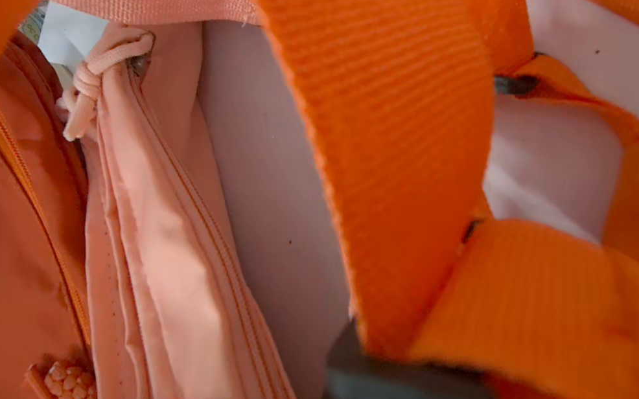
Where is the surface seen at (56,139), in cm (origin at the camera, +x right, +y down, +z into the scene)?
(-13.3, -3.0, 23.2)

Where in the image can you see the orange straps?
(374, 87)

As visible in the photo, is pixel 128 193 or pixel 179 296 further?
pixel 128 193

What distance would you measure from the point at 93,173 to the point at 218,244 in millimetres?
87

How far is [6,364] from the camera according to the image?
251 millimetres

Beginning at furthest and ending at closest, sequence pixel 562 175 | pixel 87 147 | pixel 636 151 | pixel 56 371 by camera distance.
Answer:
1. pixel 56 371
2. pixel 87 147
3. pixel 562 175
4. pixel 636 151

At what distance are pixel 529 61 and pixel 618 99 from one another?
0.026 m

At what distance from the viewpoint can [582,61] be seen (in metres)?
0.115

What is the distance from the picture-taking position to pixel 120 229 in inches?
7.14

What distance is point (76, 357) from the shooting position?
247mm

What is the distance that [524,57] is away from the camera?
112 millimetres

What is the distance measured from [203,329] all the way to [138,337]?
0.034m

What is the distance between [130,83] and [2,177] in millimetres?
100

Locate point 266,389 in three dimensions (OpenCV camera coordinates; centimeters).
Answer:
(-1.7, 5.7, 15.3)

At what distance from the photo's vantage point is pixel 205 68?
0.791 ft

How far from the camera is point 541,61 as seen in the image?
0.371ft

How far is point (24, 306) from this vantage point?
0.822ft

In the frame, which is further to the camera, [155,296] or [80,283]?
[80,283]
